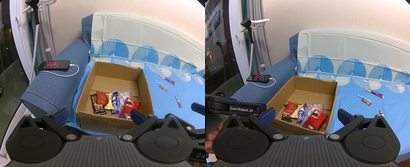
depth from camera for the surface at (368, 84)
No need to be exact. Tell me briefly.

Its depth is about 653mm.

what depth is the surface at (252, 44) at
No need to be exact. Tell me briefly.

Approximately 737mm.

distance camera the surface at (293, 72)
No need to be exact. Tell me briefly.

I'd estimate 784mm.

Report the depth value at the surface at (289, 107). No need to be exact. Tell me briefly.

Close to 467mm.

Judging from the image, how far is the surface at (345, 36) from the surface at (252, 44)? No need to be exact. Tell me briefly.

Roughly 828mm.

